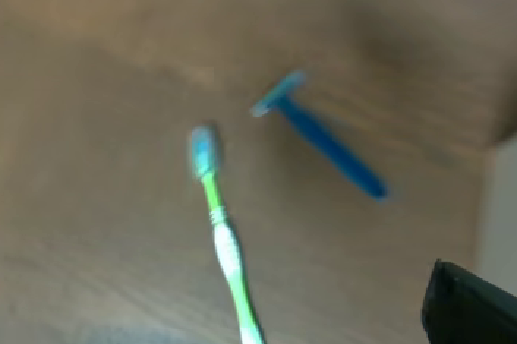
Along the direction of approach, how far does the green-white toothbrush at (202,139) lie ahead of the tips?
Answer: Close to 0.263 m.
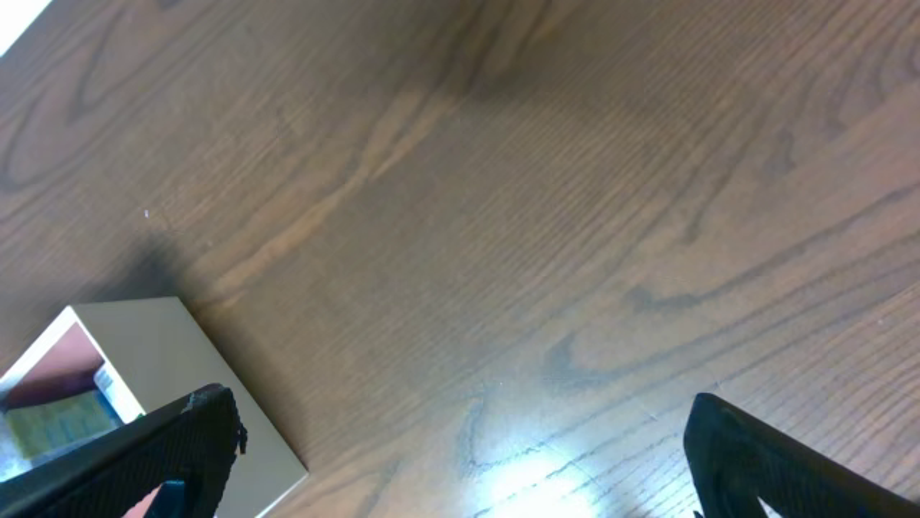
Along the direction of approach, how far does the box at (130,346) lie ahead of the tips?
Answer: Close to 0.195 m.
